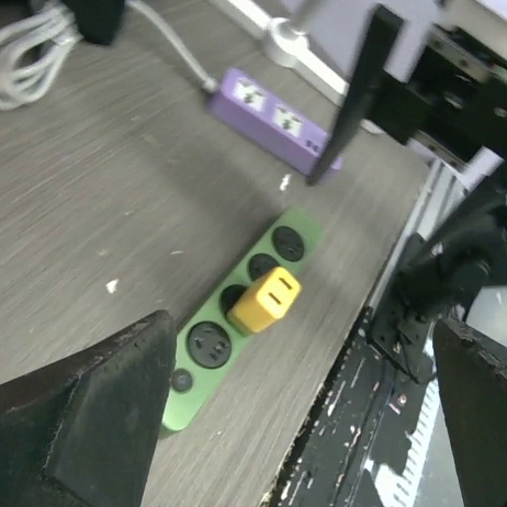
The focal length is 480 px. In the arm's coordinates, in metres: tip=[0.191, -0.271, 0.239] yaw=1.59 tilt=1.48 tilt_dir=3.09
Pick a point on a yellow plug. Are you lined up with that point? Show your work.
Yellow plug: at (267, 301)
Going straight down, the gripper lands at: (94, 452)
Error right in the picture: about 0.074 m
Error up in the picture: about 0.100 m
Picture right, in the arm's axes = (cos(yaw), sin(yaw)) = (cos(1.59), sin(1.59)) = (-0.019, 1.000)
Picture up, in the arm's axes = (-sin(yaw), cos(yaw)) = (-1.000, -0.019)
Move = error right * picture right + error up * picture up = 0.074 * (-0.019, 1.000) + 0.100 * (-1.000, -0.019) = (-0.101, 0.072) m
New position = tip + move = (0.191, -0.271) + (-0.101, 0.072) = (0.090, -0.199) m
Distance to move = sqrt((-0.101)^2 + 0.072^2) = 0.124 m
Lined up (within 0.02 m)? 0.124 >= 0.02, so no
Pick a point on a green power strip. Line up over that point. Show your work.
Green power strip: at (212, 342)
Going straight down, the gripper lands at: (94, 452)
Error right in the picture: about 0.056 m
Error up in the picture: about 0.079 m
Picture right, in the arm's axes = (cos(yaw), sin(yaw)) = (cos(1.59), sin(1.59)) = (-0.019, 1.000)
Picture up, in the arm's axes = (-sin(yaw), cos(yaw)) = (-1.000, -0.019)
Move = error right * picture right + error up * picture up = 0.056 * (-0.019, 1.000) + 0.079 * (-1.000, -0.019) = (-0.080, 0.054) m
New position = tip + move = (0.191, -0.271) + (-0.080, 0.054) = (0.111, -0.217) m
Distance to move = sqrt((-0.080)^2 + 0.054^2) = 0.097 m
Lined up before the move (within 0.02 m)? 0.097 >= 0.02, so no
